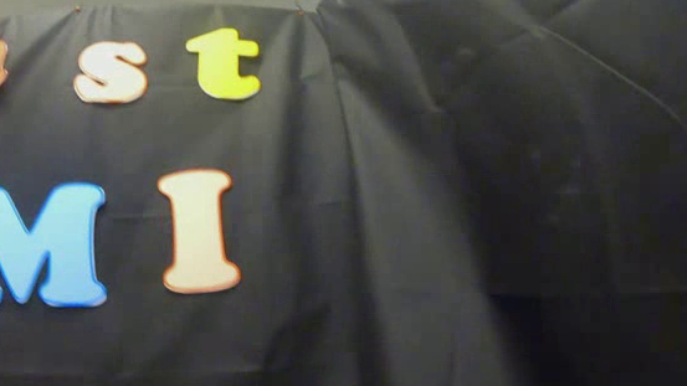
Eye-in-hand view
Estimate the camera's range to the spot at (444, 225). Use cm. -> 76.8 centimeters, roughly.
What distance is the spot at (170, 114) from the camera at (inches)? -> The spot at (170, 114) sits about 34.4 inches away.
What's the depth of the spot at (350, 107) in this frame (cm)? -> I'd say 101.1 centimeters.
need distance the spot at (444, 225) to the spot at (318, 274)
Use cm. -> Close to 29.4 centimeters.
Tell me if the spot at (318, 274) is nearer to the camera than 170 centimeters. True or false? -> true
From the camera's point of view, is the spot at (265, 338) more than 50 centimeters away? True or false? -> true
